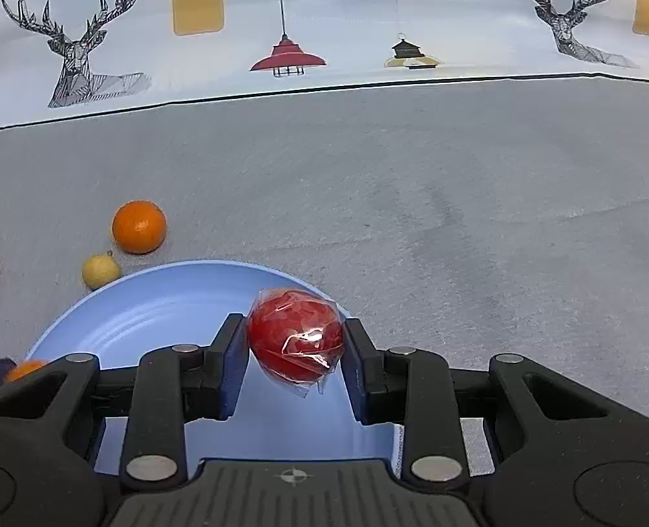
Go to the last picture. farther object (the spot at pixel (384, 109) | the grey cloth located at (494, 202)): the spot at pixel (384, 109)
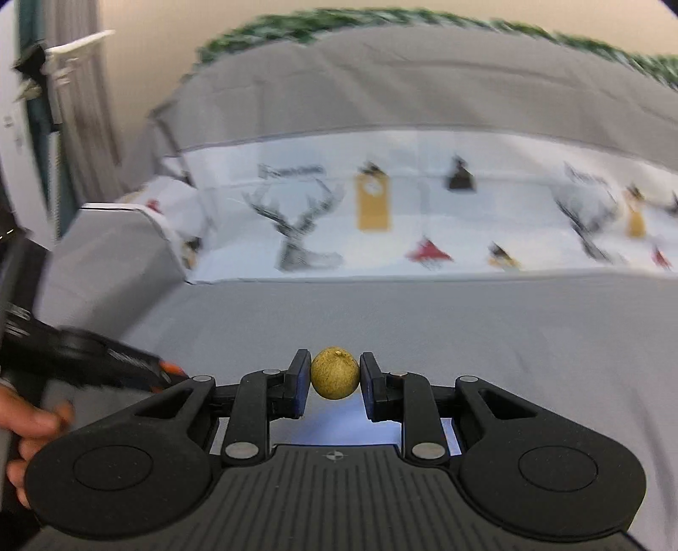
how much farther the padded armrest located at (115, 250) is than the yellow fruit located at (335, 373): 283 millimetres
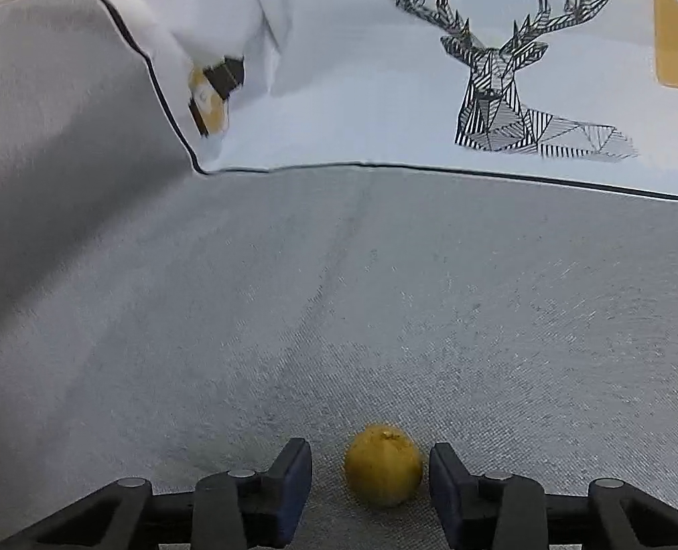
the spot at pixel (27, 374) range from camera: 234 millimetres
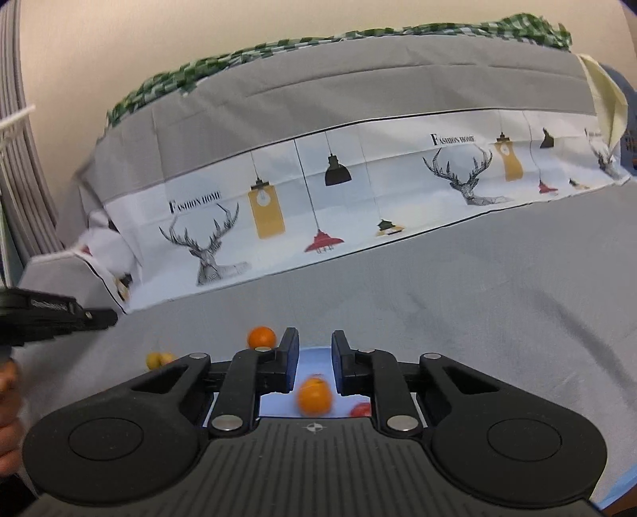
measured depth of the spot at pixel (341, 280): 483 millimetres
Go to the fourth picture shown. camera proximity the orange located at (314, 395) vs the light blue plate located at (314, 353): the orange
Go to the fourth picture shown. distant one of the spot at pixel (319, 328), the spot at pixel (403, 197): the spot at pixel (403, 197)
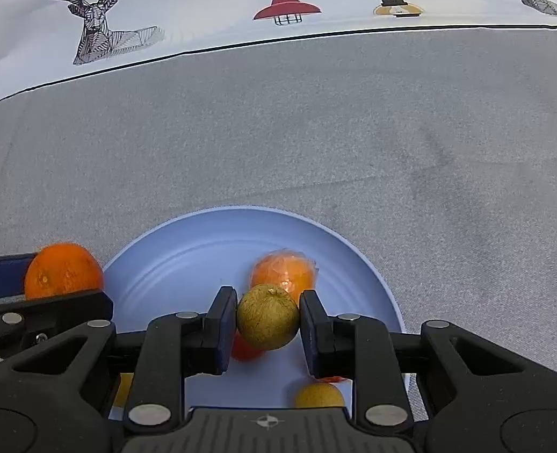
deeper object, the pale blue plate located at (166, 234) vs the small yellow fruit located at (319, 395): the pale blue plate
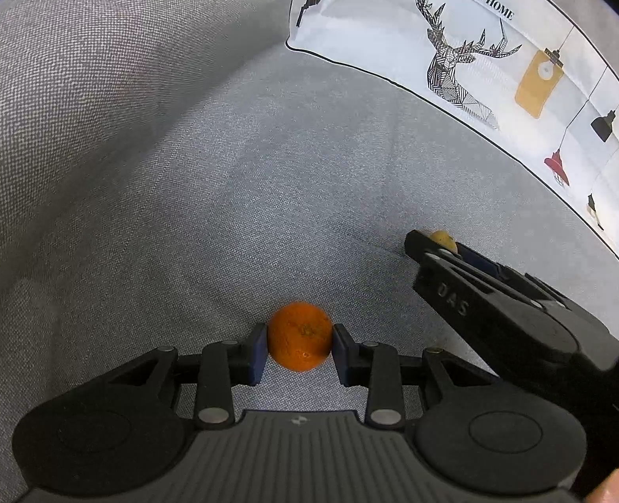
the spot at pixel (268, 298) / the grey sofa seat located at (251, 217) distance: 57 millimetres
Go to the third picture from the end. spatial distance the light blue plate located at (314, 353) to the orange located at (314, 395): 68 millimetres
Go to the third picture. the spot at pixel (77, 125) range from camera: 243 millimetres
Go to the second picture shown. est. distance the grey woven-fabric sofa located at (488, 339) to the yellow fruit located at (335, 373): 329 millimetres
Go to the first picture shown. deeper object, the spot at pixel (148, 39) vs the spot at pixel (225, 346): the spot at pixel (148, 39)
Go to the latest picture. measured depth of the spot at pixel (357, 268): 204 millimetres
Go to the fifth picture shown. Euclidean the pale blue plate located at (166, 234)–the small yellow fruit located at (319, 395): 141 millimetres
